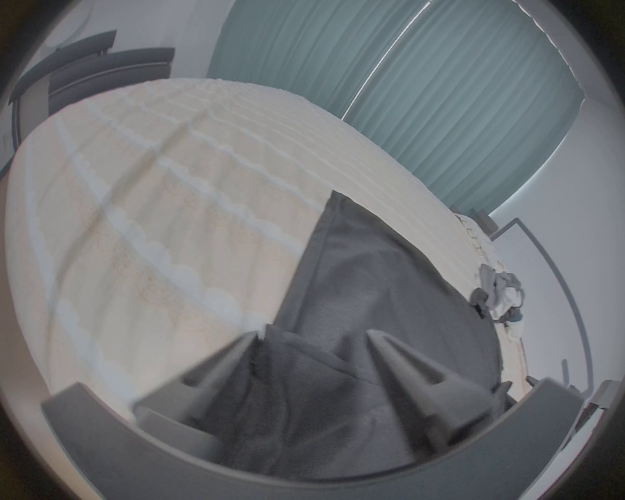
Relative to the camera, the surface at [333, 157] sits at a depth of 35.9 centimeters.
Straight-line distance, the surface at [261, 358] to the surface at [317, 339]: 5.0 centimeters.
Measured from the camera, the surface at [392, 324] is 15.3 centimeters away.
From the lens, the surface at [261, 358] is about 7.2 centimeters away.
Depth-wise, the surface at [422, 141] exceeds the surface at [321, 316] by 99.4 centimeters.
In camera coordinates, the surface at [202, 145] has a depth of 17.3 centimeters.
